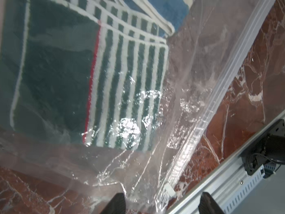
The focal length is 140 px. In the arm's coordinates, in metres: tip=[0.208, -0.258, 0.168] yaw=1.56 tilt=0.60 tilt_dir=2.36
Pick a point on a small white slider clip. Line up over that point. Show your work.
Small white slider clip: at (169, 189)
Where the gripper would land: (123, 148)
Error right in the picture ≈ 0.091 m
Error up in the picture ≈ -0.089 m
Picture right, in the arm's axes = (cos(yaw), sin(yaw)) = (cos(1.56), sin(1.56)) = (0.011, 1.000)
Picture up, in the arm's axes = (-sin(yaw), cos(yaw)) = (-1.000, 0.011)
Move = error right * picture right + error up * picture up = 0.091 * (0.011, 1.000) + (-0.089) * (-1.000, 0.011) = (0.090, 0.090) m
Target = tip + move = (0.208, -0.258) + (0.090, 0.090) = (0.298, -0.168) m
Distance to move = sqrt(0.090^2 + 0.090^2) = 0.127 m
Already lined up (within 0.02 m)? 0.127 >= 0.02, so no
